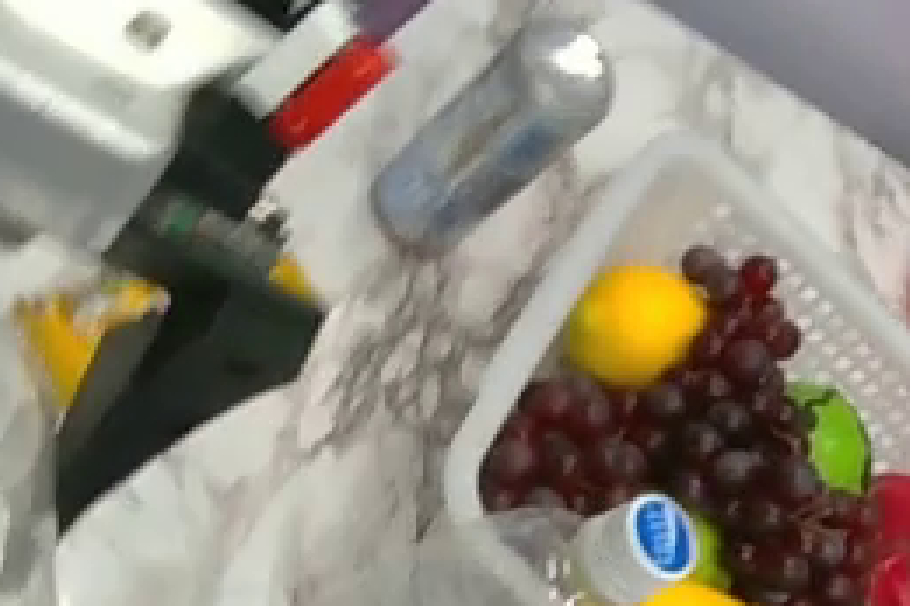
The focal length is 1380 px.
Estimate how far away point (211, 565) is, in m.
0.576
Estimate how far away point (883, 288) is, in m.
0.871
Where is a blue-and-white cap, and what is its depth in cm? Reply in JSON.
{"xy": [642, 551], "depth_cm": 42.9}
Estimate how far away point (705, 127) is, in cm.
82.5
